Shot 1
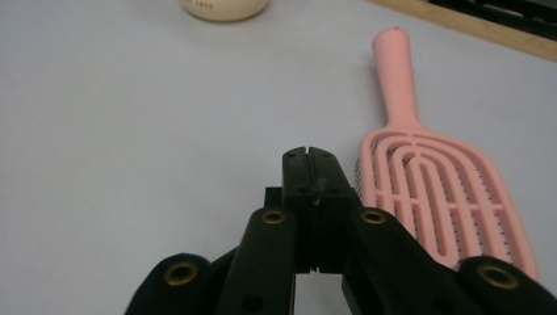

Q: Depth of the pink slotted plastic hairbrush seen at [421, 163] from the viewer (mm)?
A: 163
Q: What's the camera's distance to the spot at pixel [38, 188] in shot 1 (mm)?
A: 175
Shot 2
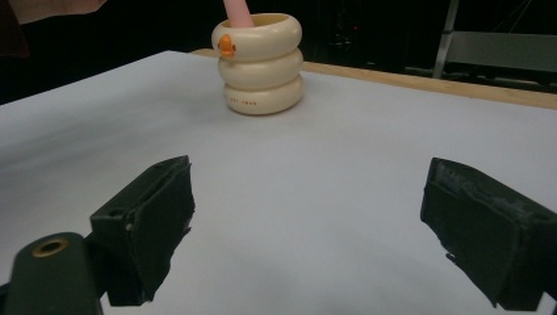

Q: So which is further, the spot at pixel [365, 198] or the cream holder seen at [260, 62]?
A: cream holder seen at [260, 62]
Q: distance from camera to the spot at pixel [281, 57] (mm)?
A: 310
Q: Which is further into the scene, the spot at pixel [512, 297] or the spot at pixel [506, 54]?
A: spot at pixel [506, 54]
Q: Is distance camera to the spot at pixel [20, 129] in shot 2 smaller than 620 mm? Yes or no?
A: yes
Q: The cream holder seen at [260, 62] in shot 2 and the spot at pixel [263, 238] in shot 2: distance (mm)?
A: 192
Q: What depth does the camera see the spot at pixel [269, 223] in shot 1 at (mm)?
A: 72
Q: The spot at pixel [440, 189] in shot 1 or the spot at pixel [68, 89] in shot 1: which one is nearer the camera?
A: spot at pixel [440, 189] in shot 1
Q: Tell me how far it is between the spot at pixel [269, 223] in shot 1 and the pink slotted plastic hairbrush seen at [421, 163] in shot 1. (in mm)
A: 124
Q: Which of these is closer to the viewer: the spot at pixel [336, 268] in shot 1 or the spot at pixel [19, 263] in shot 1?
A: spot at pixel [336, 268] in shot 1
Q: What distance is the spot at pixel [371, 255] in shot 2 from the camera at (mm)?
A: 177
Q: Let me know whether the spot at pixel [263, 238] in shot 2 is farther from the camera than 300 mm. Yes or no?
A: no
